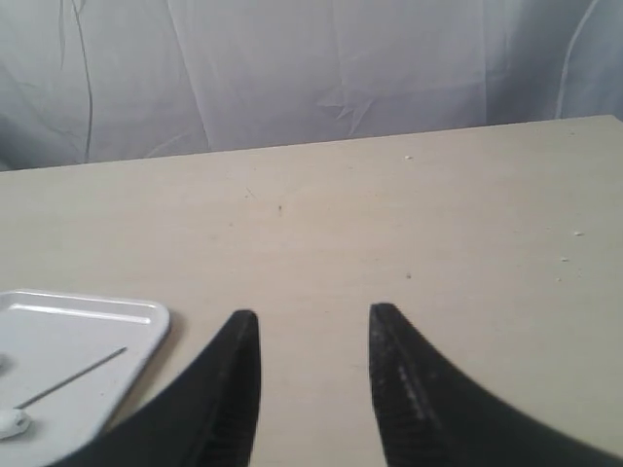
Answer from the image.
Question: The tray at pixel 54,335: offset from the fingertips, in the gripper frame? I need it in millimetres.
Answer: left 211 millimetres, down 162 millimetres, forward 244 millimetres

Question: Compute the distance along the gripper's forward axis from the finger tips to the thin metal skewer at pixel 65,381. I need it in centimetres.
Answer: 19.4 centimetres

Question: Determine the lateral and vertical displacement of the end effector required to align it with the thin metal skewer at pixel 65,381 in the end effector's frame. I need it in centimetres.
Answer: left 18.0 centimetres, down 16.8 centimetres

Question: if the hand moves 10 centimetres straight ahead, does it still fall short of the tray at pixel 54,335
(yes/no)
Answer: yes

